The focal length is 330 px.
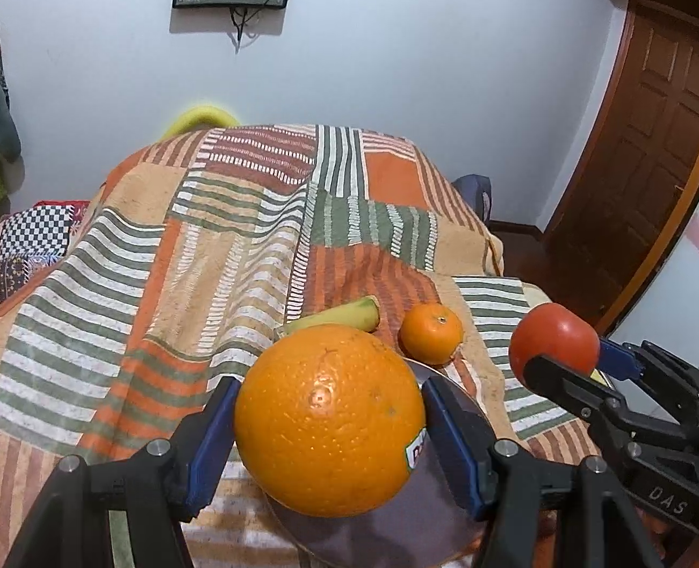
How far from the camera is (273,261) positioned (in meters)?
0.345

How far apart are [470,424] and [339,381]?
1.56 inches

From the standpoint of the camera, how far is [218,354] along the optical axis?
0.261 meters

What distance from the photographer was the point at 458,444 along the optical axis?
3.01 inches

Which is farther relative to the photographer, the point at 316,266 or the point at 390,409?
the point at 316,266

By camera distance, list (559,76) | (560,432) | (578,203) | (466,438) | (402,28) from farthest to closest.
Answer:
(578,203)
(559,76)
(402,28)
(560,432)
(466,438)

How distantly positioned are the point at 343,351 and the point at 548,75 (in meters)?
1.965

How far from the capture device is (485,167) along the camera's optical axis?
1.617 metres

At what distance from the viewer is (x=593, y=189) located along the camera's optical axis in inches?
61.83

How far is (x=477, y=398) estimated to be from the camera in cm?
28.9

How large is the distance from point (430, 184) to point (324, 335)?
593mm

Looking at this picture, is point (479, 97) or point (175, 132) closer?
point (175, 132)

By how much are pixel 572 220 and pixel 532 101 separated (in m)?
0.821

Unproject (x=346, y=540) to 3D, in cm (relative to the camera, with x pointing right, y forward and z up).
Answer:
(0.0, 17.1, -16.9)

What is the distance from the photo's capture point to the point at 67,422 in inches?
7.09

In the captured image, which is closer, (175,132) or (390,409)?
(390,409)

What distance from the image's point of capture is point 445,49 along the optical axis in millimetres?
1108

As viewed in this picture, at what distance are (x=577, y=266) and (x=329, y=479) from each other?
223.4cm

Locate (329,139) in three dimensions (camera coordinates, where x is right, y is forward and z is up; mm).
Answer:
(-38, 614, 288)

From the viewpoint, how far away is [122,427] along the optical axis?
187 millimetres

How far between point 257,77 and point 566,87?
5.436 feet

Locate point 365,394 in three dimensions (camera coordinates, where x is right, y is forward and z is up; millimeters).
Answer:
(5, 86, -30)

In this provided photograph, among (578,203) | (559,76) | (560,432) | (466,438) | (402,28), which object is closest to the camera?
(466,438)
